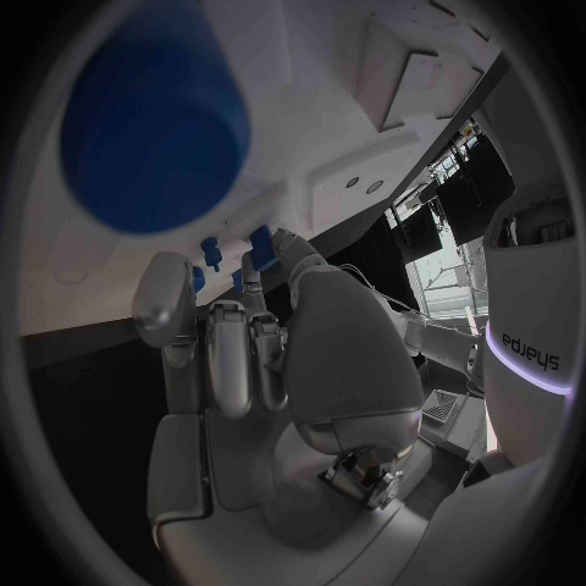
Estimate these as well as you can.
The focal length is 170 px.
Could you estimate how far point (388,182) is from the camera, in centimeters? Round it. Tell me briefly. About 16cm from the camera.
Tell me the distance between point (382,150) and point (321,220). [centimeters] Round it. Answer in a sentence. My estimate is 10cm.
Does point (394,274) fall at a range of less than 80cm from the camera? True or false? false
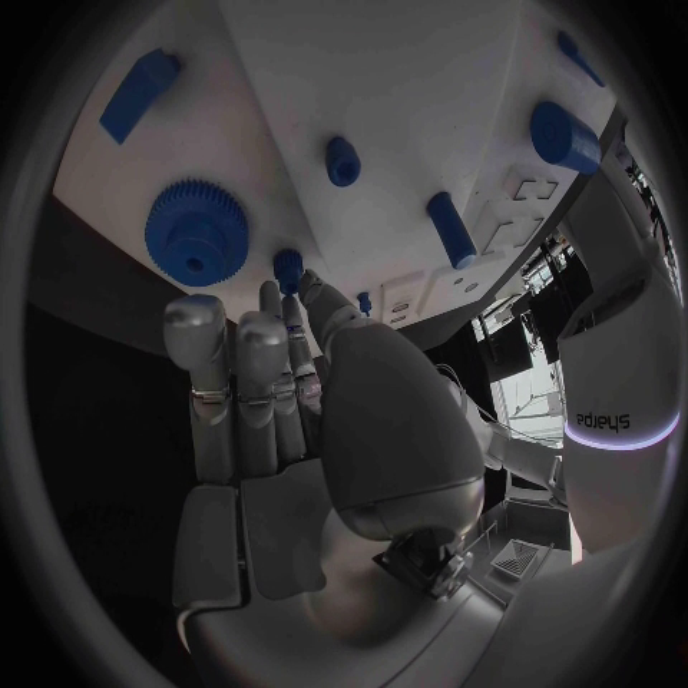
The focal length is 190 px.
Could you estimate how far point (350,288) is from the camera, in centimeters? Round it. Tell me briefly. About 20cm from the camera.
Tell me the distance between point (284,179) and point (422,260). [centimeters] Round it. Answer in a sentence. My estimate is 15cm.
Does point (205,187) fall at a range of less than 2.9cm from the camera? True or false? false
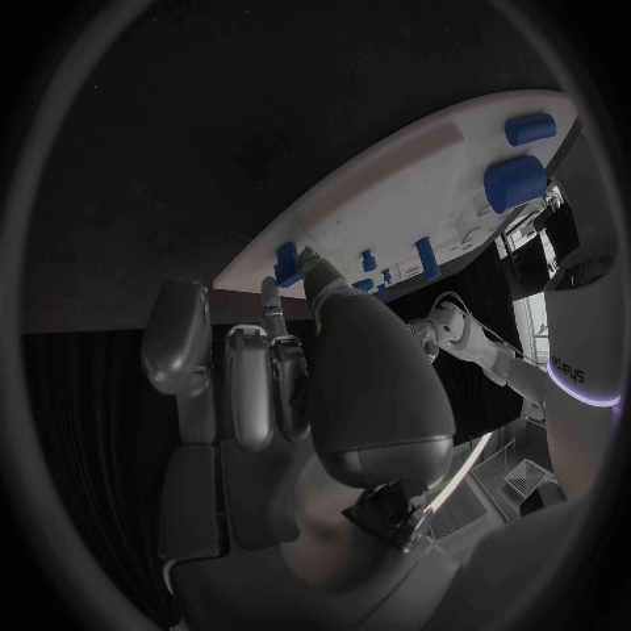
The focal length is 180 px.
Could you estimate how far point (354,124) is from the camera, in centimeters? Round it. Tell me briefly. About 7cm from the camera.
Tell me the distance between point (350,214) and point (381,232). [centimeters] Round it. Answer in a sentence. My estimate is 4cm.
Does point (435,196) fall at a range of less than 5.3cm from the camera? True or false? false
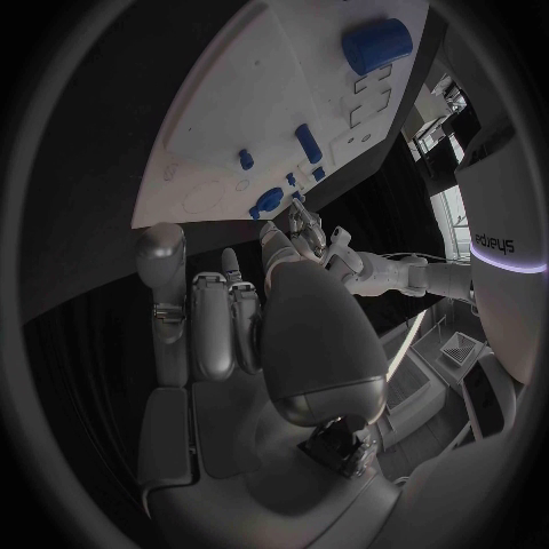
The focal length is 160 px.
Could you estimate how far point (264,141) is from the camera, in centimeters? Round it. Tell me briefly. About 14cm from the camera.
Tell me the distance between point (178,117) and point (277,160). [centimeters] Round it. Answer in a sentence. My estimate is 14cm.
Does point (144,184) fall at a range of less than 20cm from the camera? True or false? true
